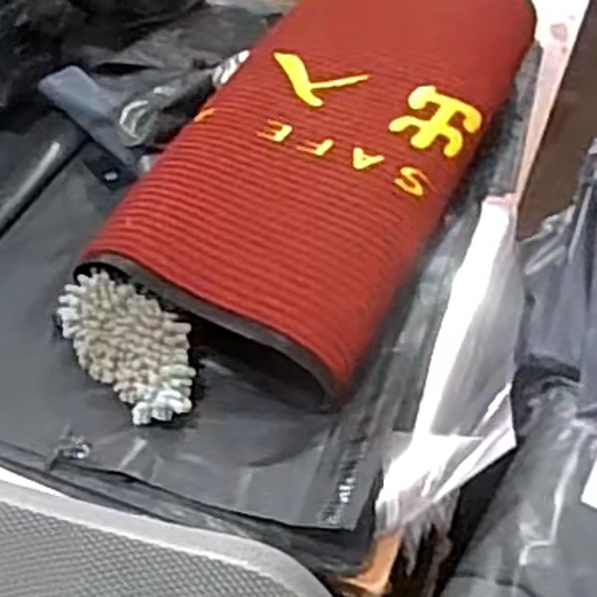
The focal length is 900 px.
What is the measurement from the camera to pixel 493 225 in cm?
110.3

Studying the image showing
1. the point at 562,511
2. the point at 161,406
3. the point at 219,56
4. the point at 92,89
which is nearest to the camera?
the point at 161,406

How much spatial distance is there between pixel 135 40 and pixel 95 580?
871 millimetres

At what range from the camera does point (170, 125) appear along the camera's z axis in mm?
1140

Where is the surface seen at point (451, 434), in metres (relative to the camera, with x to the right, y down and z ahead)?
(0.148, 0.135, 0.912)

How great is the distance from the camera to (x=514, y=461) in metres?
1.01

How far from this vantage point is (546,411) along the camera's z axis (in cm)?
106.5

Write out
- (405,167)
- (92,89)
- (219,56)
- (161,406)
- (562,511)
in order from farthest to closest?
(219,56), (92,89), (405,167), (562,511), (161,406)

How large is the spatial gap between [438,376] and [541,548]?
0.19 meters

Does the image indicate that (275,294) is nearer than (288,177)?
Yes

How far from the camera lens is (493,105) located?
1.22m

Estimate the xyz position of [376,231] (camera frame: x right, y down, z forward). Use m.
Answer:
(0.077, -0.068, 0.966)

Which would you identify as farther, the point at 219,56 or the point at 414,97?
the point at 219,56

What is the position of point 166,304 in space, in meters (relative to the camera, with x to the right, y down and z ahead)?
(-0.134, 0.006, 0.896)

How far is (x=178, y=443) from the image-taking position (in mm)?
829

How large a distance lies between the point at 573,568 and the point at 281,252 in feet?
1.35

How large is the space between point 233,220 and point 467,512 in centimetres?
39.8

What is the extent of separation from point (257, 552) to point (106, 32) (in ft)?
2.90

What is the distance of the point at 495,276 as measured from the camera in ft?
3.49

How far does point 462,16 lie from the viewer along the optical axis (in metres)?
1.26

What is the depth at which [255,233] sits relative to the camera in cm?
94.4

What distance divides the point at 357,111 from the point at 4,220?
0.45 metres

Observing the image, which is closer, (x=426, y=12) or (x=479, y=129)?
(x=479, y=129)
